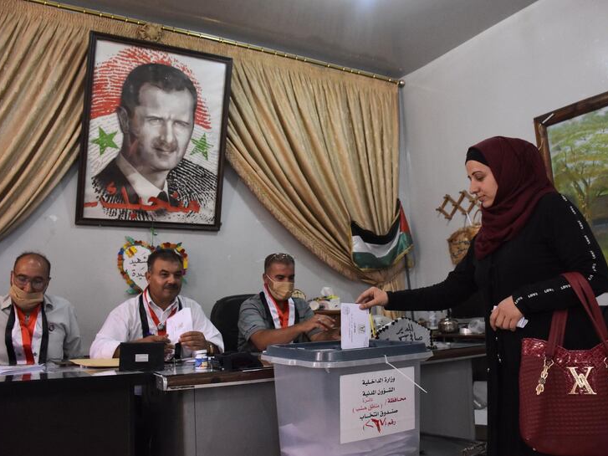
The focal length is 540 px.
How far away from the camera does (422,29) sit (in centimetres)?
446

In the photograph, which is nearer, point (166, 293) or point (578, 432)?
point (578, 432)

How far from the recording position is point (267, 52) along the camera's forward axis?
4.54m

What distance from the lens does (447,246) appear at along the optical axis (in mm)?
4761

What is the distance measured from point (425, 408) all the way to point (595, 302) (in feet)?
3.53

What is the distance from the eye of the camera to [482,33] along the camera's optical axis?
4.49 meters

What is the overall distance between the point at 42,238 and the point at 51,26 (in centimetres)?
143

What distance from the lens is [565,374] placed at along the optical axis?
59.6 inches

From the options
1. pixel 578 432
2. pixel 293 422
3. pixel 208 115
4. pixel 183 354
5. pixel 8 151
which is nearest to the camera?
pixel 578 432

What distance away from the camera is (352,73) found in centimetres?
499

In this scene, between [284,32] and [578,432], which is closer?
[578,432]

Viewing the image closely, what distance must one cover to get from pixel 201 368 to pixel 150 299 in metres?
1.20

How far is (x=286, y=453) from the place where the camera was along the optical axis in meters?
1.77

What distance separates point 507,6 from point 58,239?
3.70 meters

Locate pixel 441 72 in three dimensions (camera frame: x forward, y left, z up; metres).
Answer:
(4.89, -1.25, 1.40)

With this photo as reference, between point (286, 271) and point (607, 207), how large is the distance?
210cm

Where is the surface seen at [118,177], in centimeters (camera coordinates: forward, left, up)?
(381, 130, 35)

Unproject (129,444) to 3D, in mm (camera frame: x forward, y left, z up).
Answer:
(1839, 589, -730)

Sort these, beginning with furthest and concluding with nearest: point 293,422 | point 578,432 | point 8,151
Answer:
point 8,151
point 293,422
point 578,432

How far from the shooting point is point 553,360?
1.54m

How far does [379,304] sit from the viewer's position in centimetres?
211

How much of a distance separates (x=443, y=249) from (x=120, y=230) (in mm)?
2715
